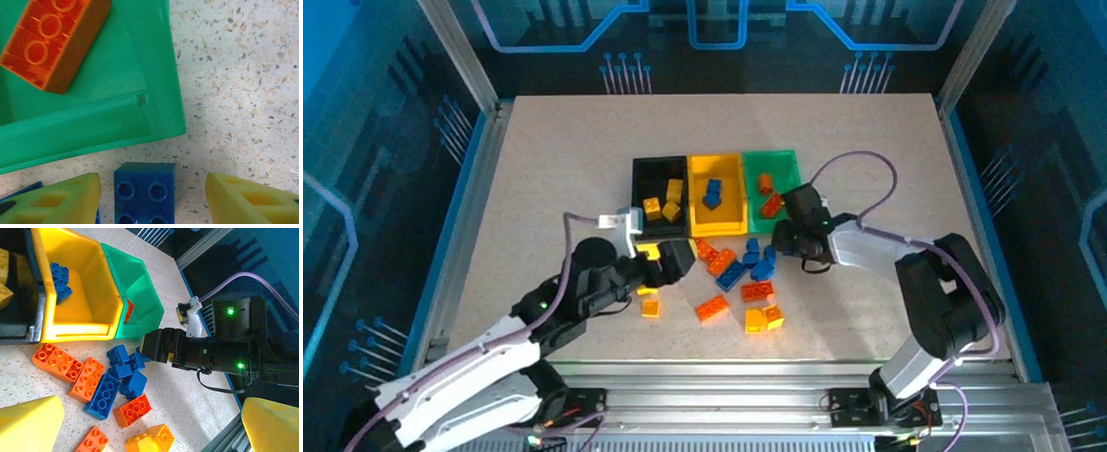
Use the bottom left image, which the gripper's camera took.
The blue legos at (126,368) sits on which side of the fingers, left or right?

Easy: left.

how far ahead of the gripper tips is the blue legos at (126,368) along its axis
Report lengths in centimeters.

19.2 cm more.

